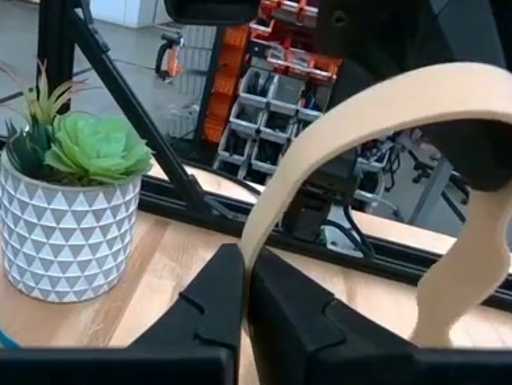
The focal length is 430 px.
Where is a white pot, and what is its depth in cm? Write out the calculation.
Position in the image: (67, 224)
Edge pixels: (1, 222), (130, 244)
Size in pixels = sqrt((130 - 1)^2 + (244 - 222)^2) = 131 px
True size: about 11.9 cm
Distance = focal length * true size / size in pixels = 430 * 11.9 / 131 = 39.1 cm
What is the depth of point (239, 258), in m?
0.095
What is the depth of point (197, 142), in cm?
255.7
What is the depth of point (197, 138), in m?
2.555
